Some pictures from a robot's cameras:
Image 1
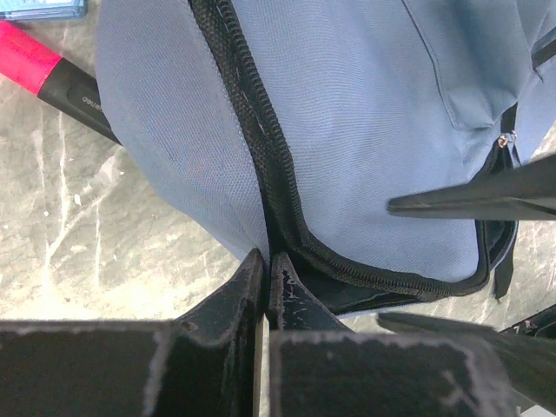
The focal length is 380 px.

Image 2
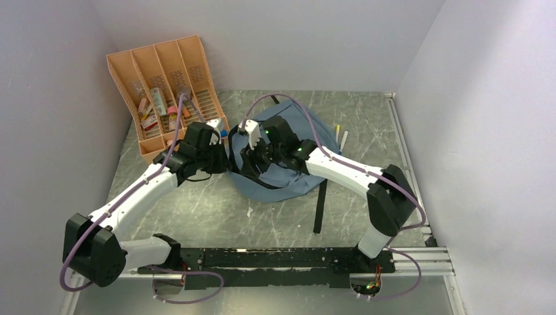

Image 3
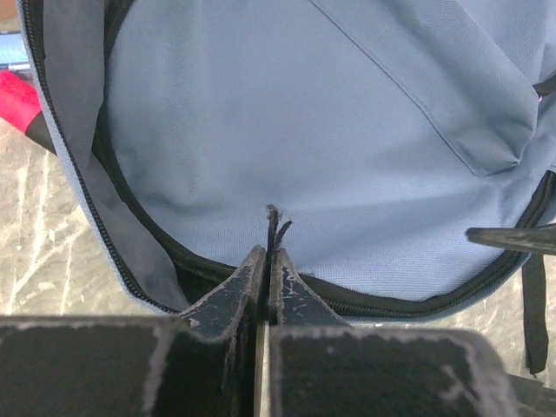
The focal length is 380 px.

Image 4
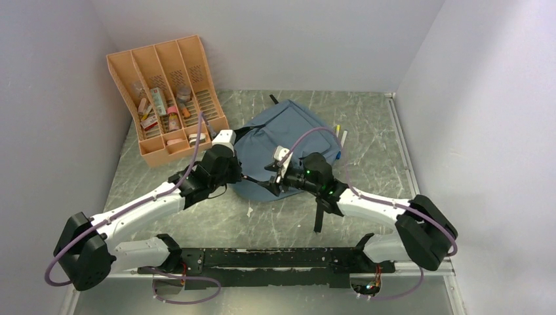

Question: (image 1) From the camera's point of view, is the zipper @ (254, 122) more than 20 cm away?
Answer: No

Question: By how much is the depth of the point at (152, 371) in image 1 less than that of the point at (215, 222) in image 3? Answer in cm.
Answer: 19.6 cm

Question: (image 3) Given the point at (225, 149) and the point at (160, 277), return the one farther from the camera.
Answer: The point at (225, 149)

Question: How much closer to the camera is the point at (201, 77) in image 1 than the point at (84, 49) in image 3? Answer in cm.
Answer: 6.4 cm

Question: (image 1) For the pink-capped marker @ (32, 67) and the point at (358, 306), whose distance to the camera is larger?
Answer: The pink-capped marker @ (32, 67)

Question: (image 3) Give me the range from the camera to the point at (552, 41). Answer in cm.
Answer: 25.6 cm

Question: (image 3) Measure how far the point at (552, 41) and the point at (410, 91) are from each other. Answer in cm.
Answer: 11.0 cm

